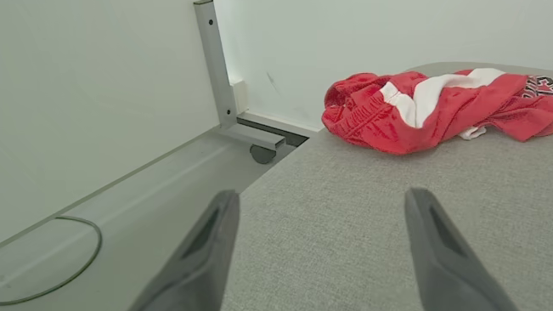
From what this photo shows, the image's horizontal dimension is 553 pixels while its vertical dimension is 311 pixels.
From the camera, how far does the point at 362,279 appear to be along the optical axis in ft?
0.86

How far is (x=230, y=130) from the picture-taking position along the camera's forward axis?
3.588 feet

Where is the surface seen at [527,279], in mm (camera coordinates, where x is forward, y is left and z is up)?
(229, -152, -75)

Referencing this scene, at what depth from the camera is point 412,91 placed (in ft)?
1.27

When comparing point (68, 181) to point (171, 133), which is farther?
point (171, 133)

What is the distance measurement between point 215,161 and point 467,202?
0.93 metres

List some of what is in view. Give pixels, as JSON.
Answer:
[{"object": "thin cable", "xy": [100, 240]}]

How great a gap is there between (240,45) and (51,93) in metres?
0.44

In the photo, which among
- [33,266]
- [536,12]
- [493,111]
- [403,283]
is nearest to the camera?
[403,283]

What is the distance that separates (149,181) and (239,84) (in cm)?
33.1

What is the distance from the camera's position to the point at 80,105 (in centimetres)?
81.7

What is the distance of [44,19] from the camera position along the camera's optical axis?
742 millimetres

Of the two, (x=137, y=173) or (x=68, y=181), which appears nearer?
(x=68, y=181)

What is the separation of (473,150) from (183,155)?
860 mm

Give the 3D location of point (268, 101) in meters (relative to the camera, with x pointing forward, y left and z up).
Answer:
(1.065, 0.017, 0.135)

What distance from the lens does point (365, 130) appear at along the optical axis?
36.2 cm

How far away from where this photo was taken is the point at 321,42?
0.90 meters

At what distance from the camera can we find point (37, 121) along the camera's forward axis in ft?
2.53
